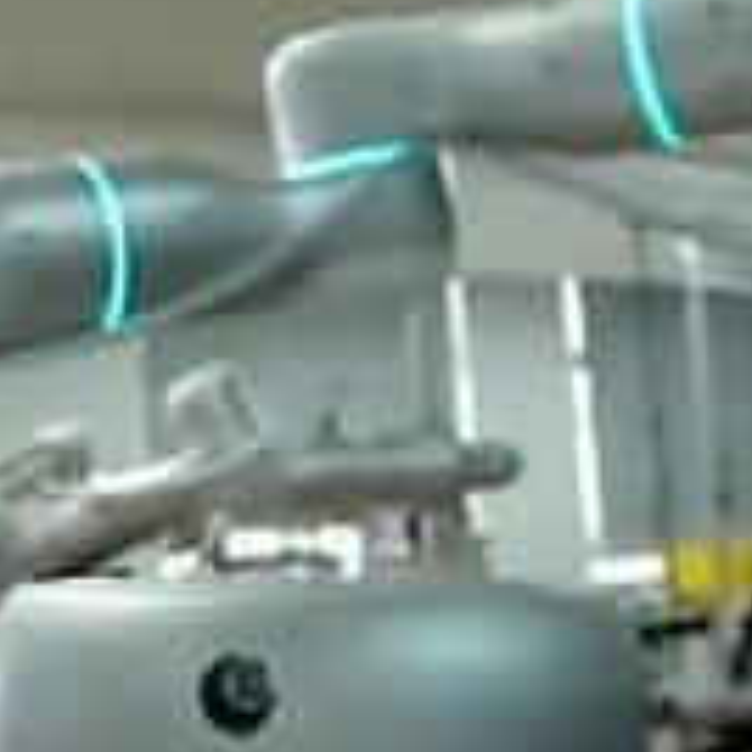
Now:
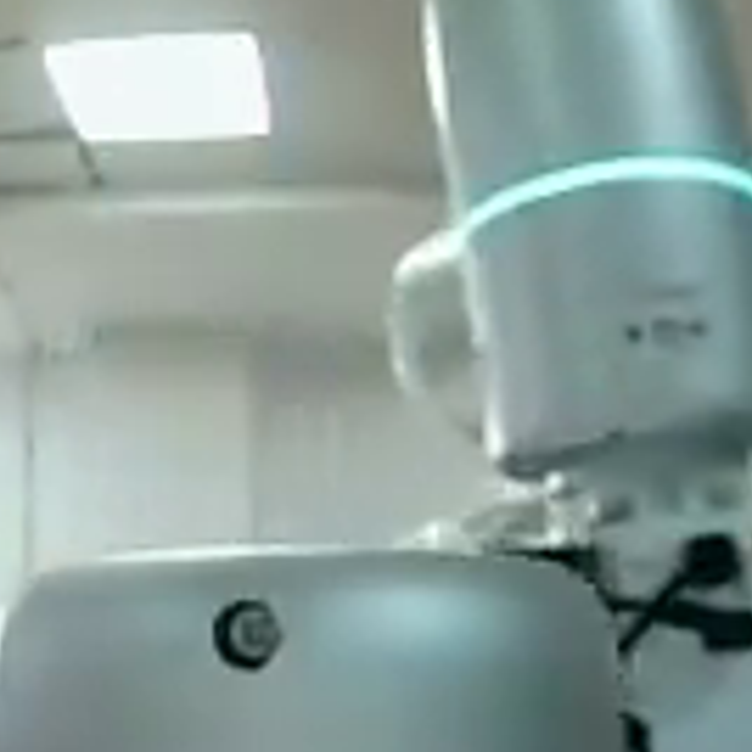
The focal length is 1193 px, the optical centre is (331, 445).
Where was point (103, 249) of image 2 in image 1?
out of view
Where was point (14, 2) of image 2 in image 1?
out of view
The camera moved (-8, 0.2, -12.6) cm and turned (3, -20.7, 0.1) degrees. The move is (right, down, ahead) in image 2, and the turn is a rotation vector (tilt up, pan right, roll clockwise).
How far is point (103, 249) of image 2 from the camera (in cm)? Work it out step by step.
Match in image 1: out of view, so can't triangulate
Estimated depth ≈ 441.1 cm
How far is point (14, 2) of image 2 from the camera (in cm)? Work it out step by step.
Match in image 1: out of view, so can't triangulate
Estimated depth ≈ 289.1 cm
